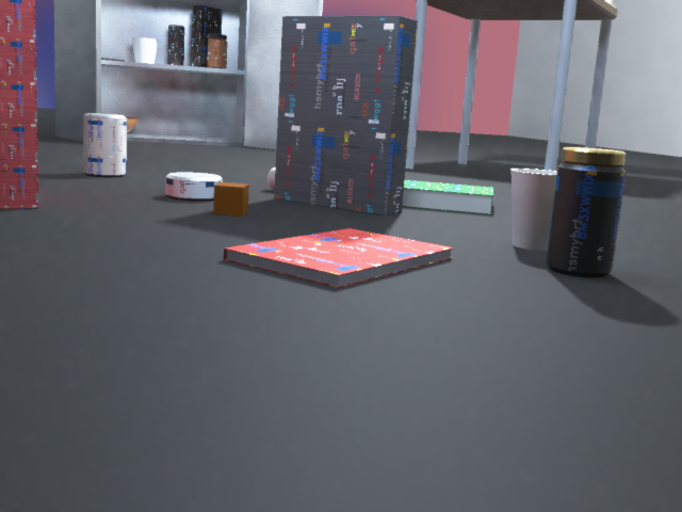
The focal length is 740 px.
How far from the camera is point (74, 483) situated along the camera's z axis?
0.978 feet

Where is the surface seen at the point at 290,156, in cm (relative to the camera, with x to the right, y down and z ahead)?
(-8.0, -15.7, 116.6)

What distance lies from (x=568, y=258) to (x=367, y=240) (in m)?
0.212

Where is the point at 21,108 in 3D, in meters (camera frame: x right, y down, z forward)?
(-0.395, -0.183, 0.918)

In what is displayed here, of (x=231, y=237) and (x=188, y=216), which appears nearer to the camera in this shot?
(x=231, y=237)

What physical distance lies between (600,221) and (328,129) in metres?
0.499

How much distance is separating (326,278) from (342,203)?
484 millimetres

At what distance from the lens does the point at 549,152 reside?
5.833 feet

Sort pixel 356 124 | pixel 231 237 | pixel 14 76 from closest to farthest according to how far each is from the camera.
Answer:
pixel 231 237 < pixel 14 76 < pixel 356 124

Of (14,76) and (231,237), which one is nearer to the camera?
(231,237)

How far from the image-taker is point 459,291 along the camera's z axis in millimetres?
659

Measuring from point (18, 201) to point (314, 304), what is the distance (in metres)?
0.534

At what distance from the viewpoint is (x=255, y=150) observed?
89.27 inches

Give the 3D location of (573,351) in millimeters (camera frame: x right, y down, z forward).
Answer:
(160, 66, 511)

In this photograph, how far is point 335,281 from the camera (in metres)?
0.646

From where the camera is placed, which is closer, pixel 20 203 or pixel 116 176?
pixel 20 203

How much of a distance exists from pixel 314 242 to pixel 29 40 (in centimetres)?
45.1

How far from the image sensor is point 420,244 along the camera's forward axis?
0.808 m

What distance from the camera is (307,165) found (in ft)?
3.775

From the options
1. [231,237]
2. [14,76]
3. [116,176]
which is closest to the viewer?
[231,237]

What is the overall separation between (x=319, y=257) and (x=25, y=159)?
456 mm

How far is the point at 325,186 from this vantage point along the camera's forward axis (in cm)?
113.7

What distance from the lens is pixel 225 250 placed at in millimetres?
721
